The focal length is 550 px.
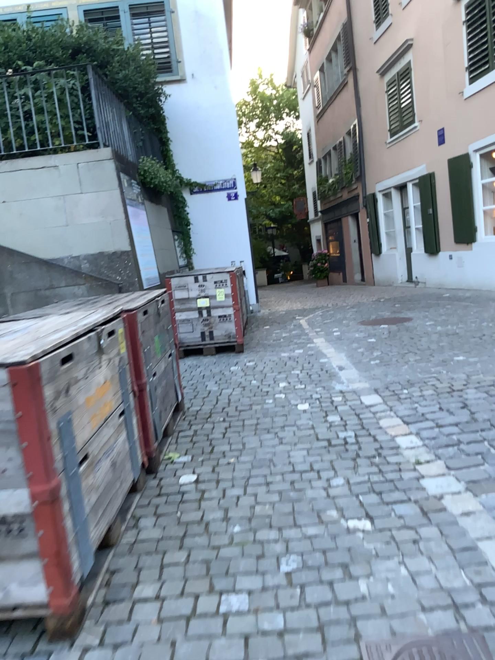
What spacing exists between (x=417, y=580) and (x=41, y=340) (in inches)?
62.2

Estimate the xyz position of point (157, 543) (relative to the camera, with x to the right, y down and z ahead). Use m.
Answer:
(-0.38, 0.95, 2.33)

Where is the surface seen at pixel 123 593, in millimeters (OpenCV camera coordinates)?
(-452, 996, 2012)

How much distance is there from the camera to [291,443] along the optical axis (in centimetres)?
334

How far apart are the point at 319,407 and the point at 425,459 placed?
3.83ft

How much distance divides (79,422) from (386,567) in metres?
1.26

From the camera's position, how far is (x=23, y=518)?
1727mm

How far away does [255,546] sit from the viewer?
225 cm

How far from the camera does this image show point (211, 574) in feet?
6.84

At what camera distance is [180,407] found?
167 inches

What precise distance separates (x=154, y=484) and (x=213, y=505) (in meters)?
0.44

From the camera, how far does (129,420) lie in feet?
9.16

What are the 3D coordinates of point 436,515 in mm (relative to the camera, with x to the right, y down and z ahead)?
(808, 823, 2328)

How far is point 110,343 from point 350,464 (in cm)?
143

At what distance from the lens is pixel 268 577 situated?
2.04 m

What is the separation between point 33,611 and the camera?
1.78 m

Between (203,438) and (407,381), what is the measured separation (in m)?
1.76

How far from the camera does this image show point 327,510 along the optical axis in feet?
8.13
